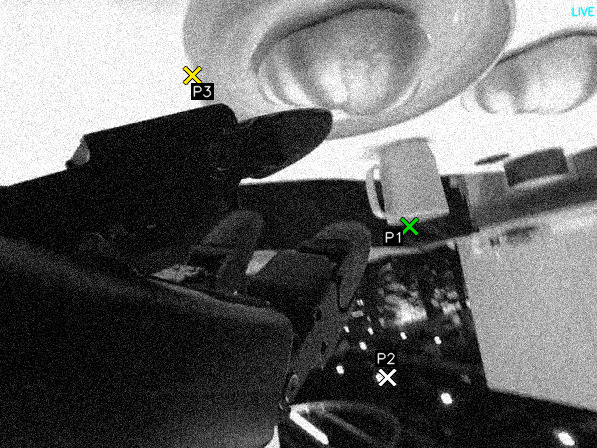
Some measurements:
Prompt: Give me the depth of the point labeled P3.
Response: About 237 millimetres.

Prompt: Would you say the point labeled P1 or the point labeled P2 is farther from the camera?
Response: That's the point labeled P2.

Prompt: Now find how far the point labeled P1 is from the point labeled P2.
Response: 4368 millimetres

